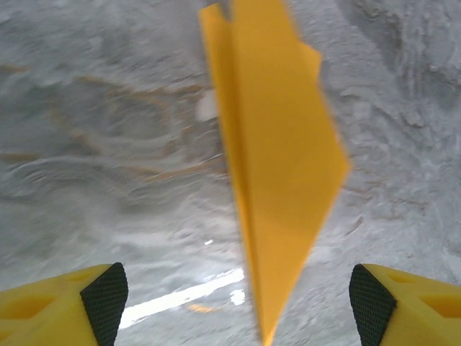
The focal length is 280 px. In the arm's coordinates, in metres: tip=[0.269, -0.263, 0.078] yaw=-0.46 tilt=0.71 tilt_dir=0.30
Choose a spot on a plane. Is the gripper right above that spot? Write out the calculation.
Plane: pixel (277, 158)
Going straight down, the gripper lands at: (172, 242)
Offset right in the image ≈ 0.067 m
Offset up in the image ≈ 0.045 m
Image right, in the arm's axes = (cos(yaw), sin(yaw)) = (cos(-0.46), sin(-0.46)) = (0.896, -0.444)
Image up, in the arm's axes = (-sin(yaw), cos(yaw)) = (0.444, 0.896)
Move = offset right * image right + offset up * image up = 0.067 * (0.896, -0.444) + 0.045 * (0.444, 0.896) = (0.080, 0.011) m
New position = tip + move = (0.269, -0.263) + (0.080, 0.011) = (0.349, -0.252) m
Length of the move = sqrt(0.080^2 + 0.011^2) = 0.081 m
Lined up (within 0.02 m)? 0.081 >= 0.02, so no
